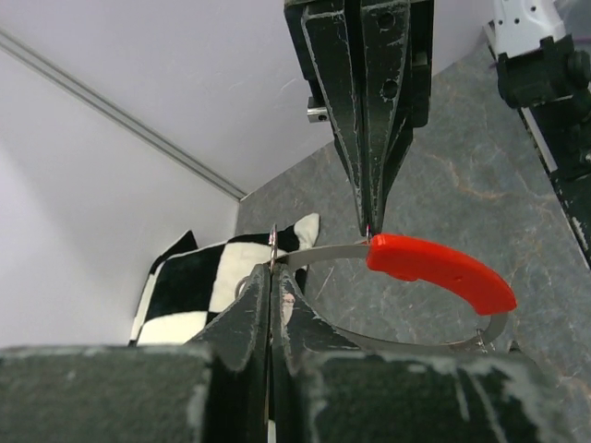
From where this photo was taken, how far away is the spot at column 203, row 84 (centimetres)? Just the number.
89.5
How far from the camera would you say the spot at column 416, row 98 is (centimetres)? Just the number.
24.0
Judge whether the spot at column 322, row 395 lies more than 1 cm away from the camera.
yes
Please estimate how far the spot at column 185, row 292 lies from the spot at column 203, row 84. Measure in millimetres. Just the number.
477
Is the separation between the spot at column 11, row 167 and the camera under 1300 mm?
yes
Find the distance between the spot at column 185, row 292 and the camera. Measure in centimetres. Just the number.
70.6
